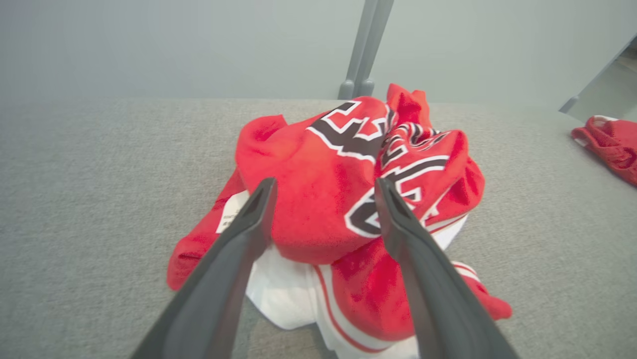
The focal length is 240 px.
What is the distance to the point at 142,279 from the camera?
0.15 m

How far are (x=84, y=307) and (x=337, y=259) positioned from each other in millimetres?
160

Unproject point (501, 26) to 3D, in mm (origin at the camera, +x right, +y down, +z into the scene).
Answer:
(498, -399, 639)

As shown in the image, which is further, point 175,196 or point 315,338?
point 175,196

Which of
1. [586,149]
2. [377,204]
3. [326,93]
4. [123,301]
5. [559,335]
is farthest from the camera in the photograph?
[326,93]

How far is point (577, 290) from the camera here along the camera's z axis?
0.20 m

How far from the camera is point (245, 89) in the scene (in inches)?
23.96

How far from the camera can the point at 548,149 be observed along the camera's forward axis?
350 mm

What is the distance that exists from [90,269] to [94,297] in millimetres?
21

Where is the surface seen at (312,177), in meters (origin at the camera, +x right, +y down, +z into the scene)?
(-0.004, 0.003, 0.126)

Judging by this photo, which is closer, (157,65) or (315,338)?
(315,338)

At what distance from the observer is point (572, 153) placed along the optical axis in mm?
359

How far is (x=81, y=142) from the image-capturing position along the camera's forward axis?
0.23m

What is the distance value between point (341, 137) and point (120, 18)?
1.842ft

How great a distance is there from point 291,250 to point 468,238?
0.18 metres

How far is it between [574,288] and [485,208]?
97mm

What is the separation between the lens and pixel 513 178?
285 millimetres

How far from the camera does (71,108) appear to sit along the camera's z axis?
0.879 feet

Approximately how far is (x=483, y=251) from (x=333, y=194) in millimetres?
173

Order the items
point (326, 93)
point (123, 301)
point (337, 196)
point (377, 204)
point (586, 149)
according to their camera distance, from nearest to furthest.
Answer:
point (377, 204) < point (337, 196) < point (123, 301) < point (586, 149) < point (326, 93)

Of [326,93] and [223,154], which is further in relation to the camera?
[326,93]

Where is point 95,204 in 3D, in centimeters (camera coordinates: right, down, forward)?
(-17.7, 2.6, 18.4)

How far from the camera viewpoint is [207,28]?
19.31 inches
